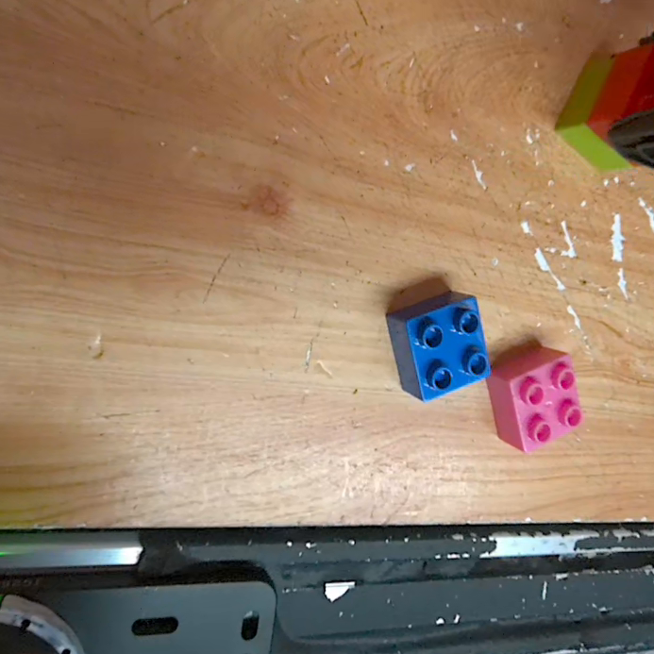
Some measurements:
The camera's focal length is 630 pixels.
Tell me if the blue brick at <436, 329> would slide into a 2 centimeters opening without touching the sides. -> No.
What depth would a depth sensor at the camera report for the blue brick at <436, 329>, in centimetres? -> Somewhere near 24 centimeters.
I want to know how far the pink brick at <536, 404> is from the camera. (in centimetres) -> Close to 26 centimeters.
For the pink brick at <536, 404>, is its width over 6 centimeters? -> No.
